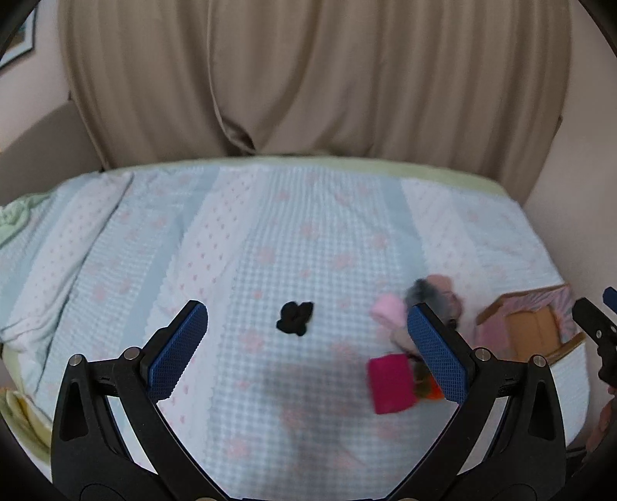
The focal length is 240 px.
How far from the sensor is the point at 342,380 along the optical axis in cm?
34.5

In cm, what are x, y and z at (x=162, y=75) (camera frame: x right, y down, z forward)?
(-46.0, -52.9, 51.3)

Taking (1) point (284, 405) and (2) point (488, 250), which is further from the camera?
(2) point (488, 250)

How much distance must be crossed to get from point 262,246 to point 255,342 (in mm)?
235

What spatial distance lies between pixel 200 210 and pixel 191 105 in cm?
35.5

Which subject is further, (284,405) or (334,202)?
(334,202)

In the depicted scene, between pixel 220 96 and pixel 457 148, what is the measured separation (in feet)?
2.769

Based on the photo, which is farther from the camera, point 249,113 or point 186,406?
point 249,113

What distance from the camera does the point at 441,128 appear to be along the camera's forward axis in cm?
67.1

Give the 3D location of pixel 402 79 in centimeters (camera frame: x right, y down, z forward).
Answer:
(30.0, -50.7, 57.6)

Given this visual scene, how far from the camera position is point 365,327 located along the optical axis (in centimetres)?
41.7

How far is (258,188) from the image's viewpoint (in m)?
0.727

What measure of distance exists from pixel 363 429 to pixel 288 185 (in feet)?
2.234

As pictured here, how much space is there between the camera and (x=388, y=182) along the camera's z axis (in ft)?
2.548

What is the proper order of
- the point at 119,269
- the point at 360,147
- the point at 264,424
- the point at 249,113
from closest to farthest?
the point at 264,424 → the point at 119,269 → the point at 249,113 → the point at 360,147

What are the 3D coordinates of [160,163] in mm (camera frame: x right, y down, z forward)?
(-564, -301, 754)

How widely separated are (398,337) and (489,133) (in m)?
0.836

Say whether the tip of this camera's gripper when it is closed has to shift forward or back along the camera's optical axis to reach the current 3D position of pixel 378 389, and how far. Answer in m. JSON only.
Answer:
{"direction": "forward", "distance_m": 0.173}

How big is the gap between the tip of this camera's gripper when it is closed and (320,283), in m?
0.361

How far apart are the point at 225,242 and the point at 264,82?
0.463 metres

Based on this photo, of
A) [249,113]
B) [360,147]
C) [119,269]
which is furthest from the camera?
[360,147]

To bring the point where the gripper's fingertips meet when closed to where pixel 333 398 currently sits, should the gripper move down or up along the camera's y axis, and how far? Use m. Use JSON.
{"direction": "down", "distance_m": 0.220}

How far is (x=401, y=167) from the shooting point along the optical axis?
812 millimetres

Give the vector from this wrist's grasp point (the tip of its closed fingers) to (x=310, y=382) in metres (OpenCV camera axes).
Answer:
(0.006, 0.198, 0.212)

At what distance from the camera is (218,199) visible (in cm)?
68.6

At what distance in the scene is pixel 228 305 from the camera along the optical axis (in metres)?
0.443

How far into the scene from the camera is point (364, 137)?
0.732 meters
